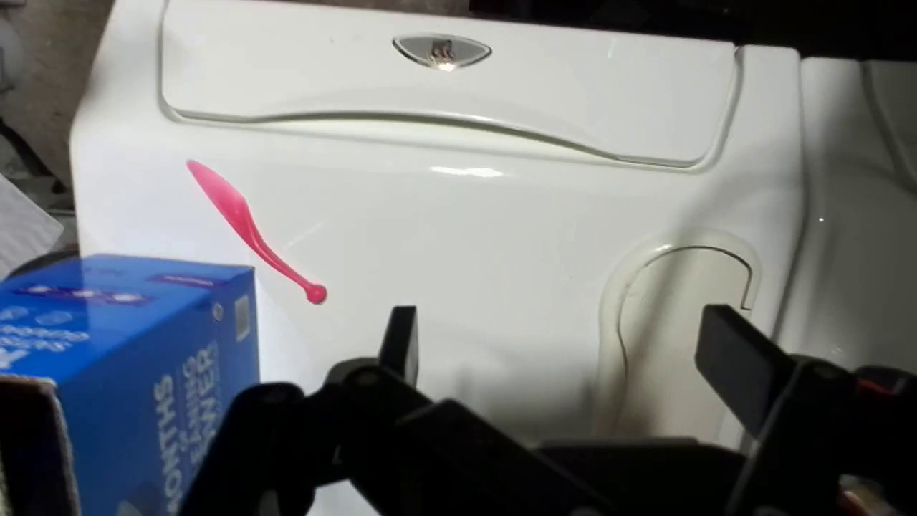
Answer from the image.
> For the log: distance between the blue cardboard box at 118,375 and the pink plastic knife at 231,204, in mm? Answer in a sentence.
The distance from the blue cardboard box at 118,375 to the pink plastic knife at 231,204 is 217 millimetres.
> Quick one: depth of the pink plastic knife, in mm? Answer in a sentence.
In this image, the depth of the pink plastic knife is roughly 506 millimetres.
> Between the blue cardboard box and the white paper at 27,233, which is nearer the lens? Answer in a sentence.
The nearer to the camera, of the white paper at 27,233 and the blue cardboard box, is the blue cardboard box.
